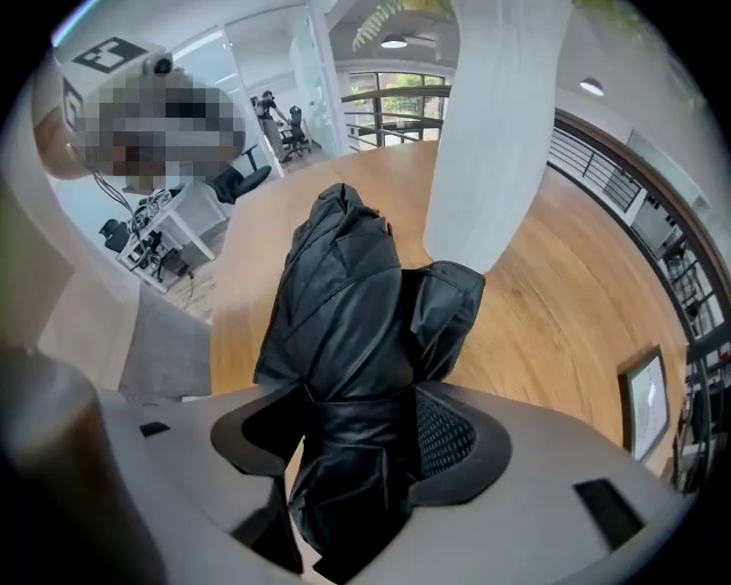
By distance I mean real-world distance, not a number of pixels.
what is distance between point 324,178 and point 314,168 approximately 7.2 cm
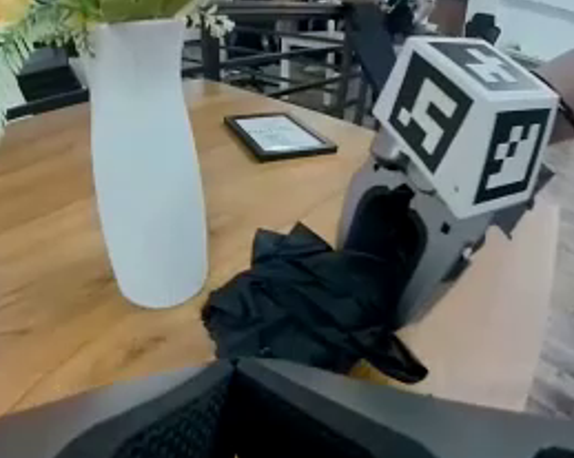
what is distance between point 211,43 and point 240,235 approximately 101.4 cm
